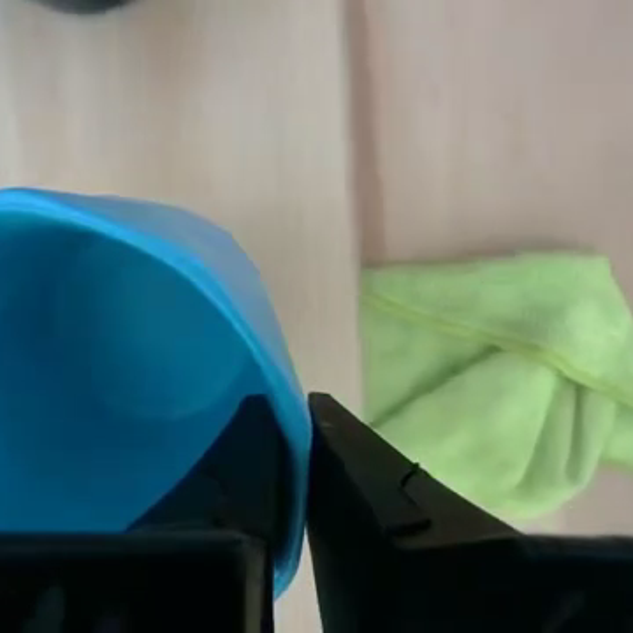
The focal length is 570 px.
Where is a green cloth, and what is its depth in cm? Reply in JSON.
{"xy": [516, 394], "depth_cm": 30.7}
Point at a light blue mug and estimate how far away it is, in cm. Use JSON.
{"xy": [23, 341], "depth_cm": 14.2}
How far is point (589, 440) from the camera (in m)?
0.30
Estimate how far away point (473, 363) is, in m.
0.32
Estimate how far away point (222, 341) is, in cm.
14.6
